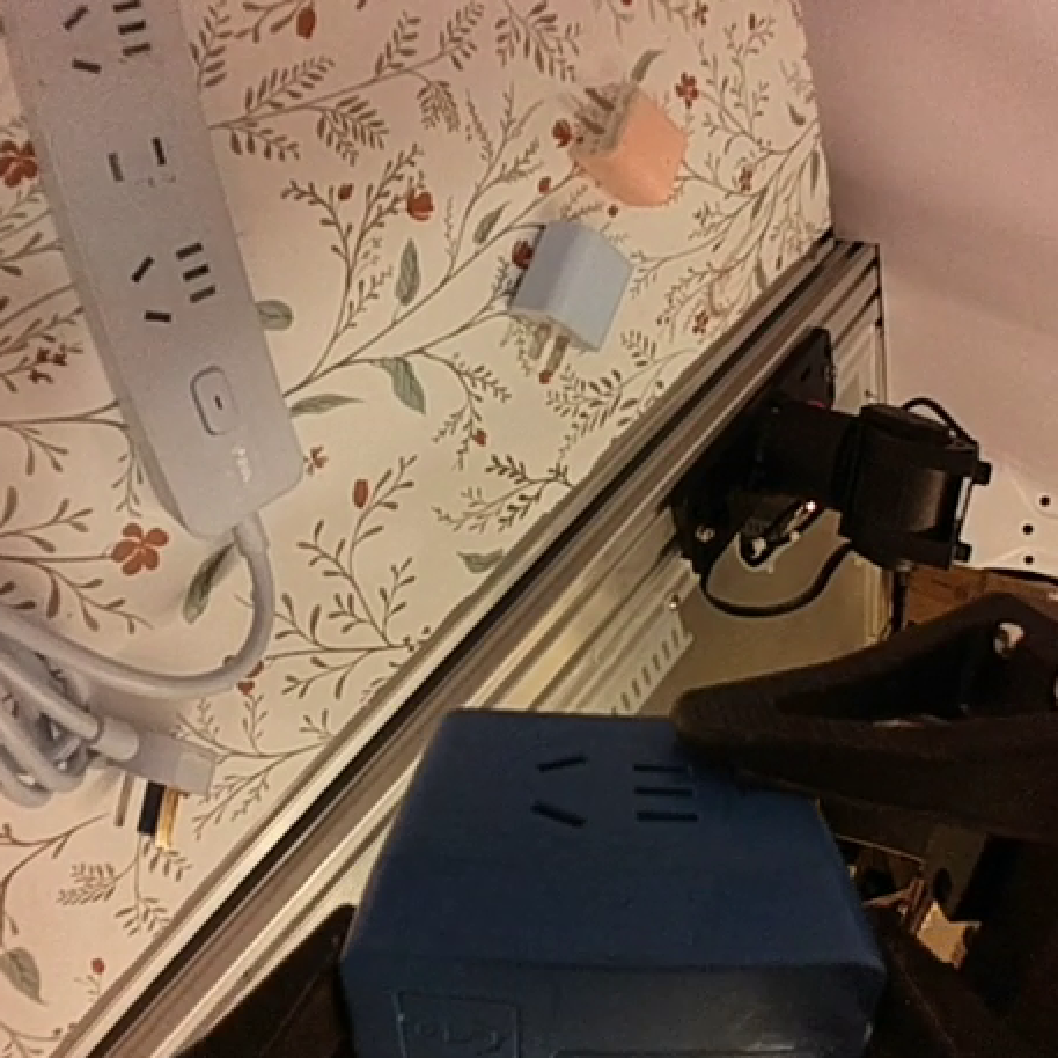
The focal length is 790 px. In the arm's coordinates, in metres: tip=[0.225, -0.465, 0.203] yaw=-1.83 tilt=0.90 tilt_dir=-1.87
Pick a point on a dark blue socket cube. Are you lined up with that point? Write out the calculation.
Dark blue socket cube: pixel (605, 927)
Where the gripper would land if it went straight down: (610, 953)
Error right in the image: about -0.008 m
Error up in the image: about 0.018 m
Image right, in the arm's axes = (cos(yaw), sin(yaw)) = (cos(-1.83), sin(-1.83)) = (-0.256, -0.967)
Image up, in the arm's axes = (-sin(yaw), cos(yaw)) = (0.967, -0.256)
Move = error right * image right + error up * image up = -0.008 * (-0.256, -0.967) + 0.018 * (0.967, -0.256) = (0.019, 0.003) m
New position = tip + move = (0.225, -0.465) + (0.019, 0.003) = (0.244, -0.462) m
Length of the move = sqrt(0.019^2 + 0.003^2) = 0.019 m
Lined up (within 0.02 m)? 0.019 < 0.02, so yes
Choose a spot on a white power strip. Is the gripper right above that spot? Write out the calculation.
White power strip: pixel (100, 68)
Where the gripper would land if it went straight down: (610, 953)
Error right in the image: about 0.016 m (measured in the arm's xy plane; from this camera angle, the point appears left of the landing spot)
Error up in the image: about 0.130 m
Image right, in the arm's axes = (cos(yaw), sin(yaw)) = (cos(-1.83), sin(-1.83)) = (-0.256, -0.967)
Image up, in the arm's axes = (-sin(yaw), cos(yaw)) = (0.967, -0.256)
Move = error right * image right + error up * image up = 0.016 * (-0.256, -0.967) + 0.130 * (0.967, -0.256) = (0.122, -0.049) m
New position = tip + move = (0.225, -0.465) + (0.122, -0.049) = (0.347, -0.514) m
Length of the move = sqrt(0.122^2 + (-0.049)^2) = 0.131 m
Lined up (within 0.02 m)? 0.131 >= 0.02, so no
